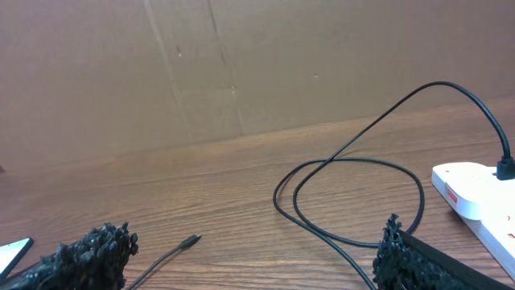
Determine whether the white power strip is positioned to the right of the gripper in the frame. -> yes
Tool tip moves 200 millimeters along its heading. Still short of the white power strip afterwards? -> no
